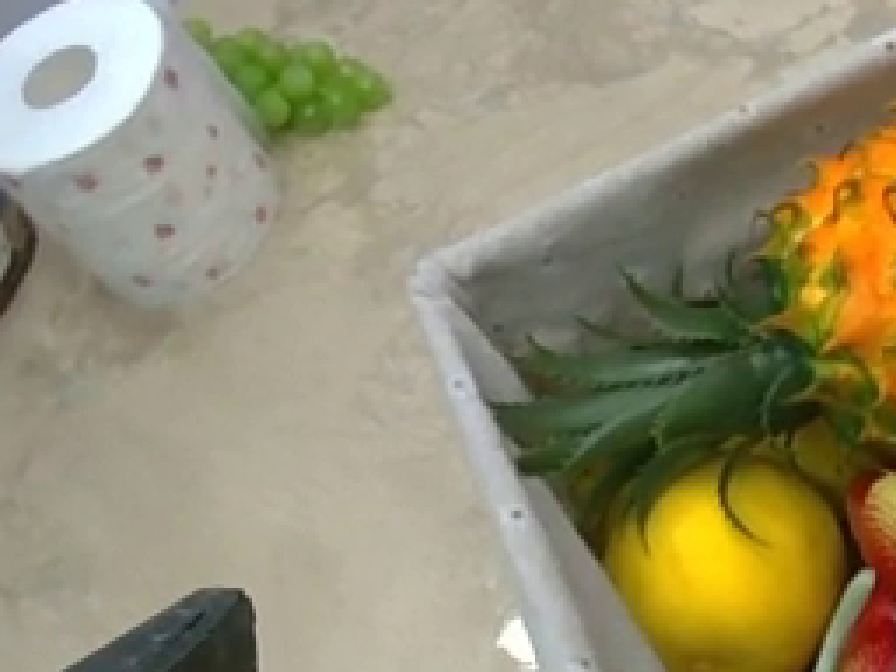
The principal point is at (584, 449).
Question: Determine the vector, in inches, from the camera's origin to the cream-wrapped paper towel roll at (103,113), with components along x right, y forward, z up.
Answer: (-8.4, 23.9, 5.8)

